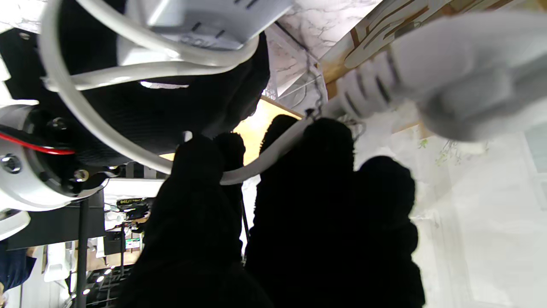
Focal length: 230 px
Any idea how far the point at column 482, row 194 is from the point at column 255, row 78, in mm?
Straight line: 481mm.
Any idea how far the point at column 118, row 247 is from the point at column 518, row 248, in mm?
Straight line: 3887mm.
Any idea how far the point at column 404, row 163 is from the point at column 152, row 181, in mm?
Straight line: 1529mm.
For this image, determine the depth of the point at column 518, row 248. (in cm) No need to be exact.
It's roughly 36cm from the lens.
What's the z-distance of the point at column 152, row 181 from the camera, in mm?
1596mm from the camera.
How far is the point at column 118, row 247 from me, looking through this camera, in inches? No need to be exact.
About 126in.
